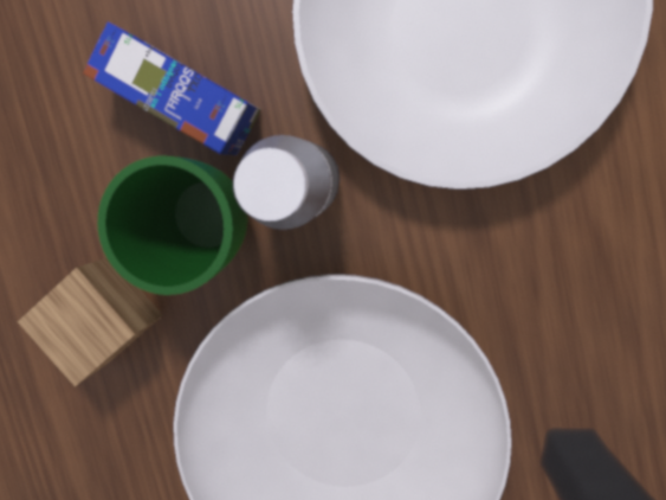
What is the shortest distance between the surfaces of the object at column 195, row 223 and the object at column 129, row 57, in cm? 0.8 centimeters
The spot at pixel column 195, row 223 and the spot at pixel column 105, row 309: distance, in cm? 7.5 centimeters
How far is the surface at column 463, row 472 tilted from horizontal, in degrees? 38°
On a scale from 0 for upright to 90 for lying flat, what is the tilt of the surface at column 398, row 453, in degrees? 90°
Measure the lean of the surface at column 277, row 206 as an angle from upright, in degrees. 90°
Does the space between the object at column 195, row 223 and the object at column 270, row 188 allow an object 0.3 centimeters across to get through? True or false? True
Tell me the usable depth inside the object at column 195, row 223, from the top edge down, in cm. 8.2 centimeters
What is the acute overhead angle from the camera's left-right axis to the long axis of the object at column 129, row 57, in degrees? 30°
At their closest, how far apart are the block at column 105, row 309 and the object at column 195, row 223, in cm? 3.3 centimeters
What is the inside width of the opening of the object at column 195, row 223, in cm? 5.9 centimeters
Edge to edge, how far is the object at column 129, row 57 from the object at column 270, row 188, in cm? 2.0 centimeters
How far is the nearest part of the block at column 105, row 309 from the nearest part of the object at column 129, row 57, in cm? 9.4 centimeters
